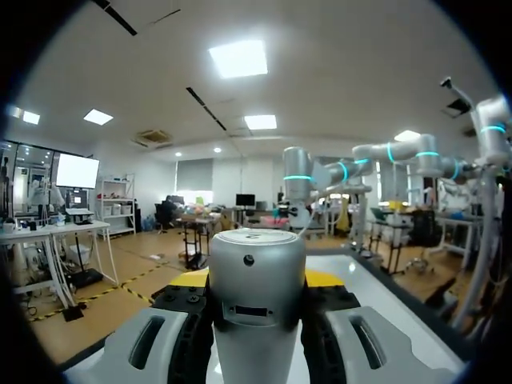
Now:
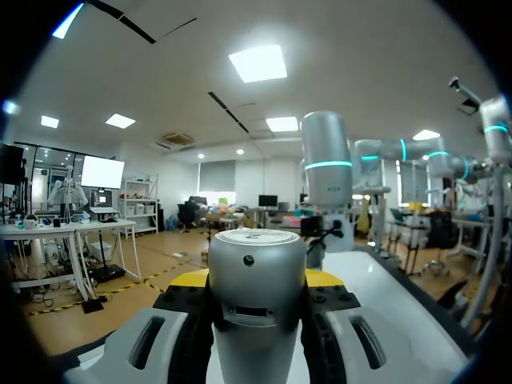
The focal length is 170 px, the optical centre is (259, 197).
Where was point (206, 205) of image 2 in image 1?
[183, 204]
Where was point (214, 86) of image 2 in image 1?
[192, 82]
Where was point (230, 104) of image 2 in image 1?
[208, 100]
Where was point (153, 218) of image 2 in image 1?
[130, 218]
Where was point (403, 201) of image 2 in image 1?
[383, 200]
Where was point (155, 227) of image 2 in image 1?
[133, 228]
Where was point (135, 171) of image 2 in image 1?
[112, 170]
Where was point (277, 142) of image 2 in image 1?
[254, 140]
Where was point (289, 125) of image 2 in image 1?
[267, 123]
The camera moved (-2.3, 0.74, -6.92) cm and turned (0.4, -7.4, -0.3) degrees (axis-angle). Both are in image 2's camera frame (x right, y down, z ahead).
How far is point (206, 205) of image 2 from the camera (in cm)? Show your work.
In image 1: (183, 204)
Lens distortion: too large to triangulate
Depth ≈ 543.9 cm
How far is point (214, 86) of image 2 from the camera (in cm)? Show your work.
In image 1: (192, 82)
Lens distortion: too large to triangulate
Depth ≈ 201.9 cm
